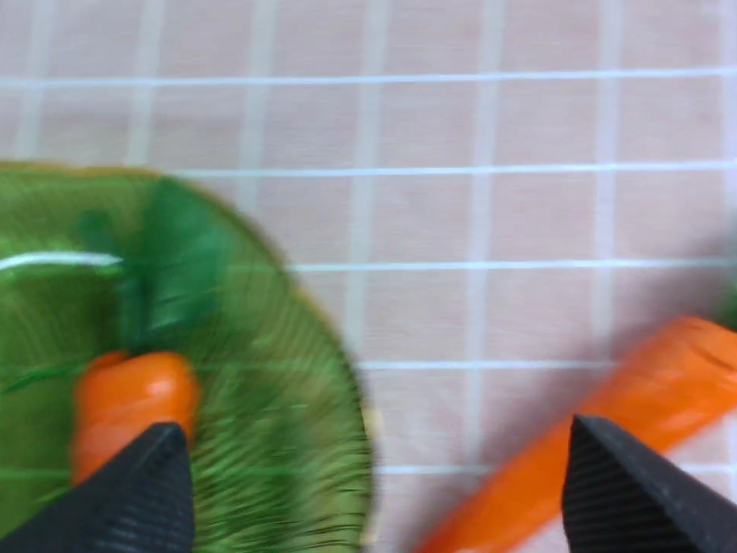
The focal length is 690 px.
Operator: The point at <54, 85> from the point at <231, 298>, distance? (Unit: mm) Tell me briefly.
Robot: Roughly 113 millimeters.
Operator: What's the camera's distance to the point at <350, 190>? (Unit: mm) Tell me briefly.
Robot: I'd say 264 millimeters.
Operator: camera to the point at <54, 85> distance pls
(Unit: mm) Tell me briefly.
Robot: About 273 millimeters.
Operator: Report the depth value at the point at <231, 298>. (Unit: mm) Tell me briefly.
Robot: About 250 millimeters.
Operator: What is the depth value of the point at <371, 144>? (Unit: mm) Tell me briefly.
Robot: 266 millimeters from the camera.
